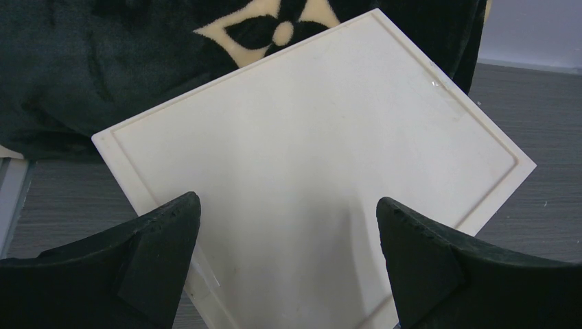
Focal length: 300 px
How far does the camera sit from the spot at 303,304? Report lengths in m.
about 0.142 m
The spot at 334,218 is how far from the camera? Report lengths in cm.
about 16.2 cm
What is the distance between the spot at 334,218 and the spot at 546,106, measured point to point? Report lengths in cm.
about 68.6 cm
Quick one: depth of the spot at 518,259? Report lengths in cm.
about 7.0 cm
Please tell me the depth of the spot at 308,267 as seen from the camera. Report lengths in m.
about 0.149 m
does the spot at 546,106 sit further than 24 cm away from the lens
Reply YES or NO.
YES
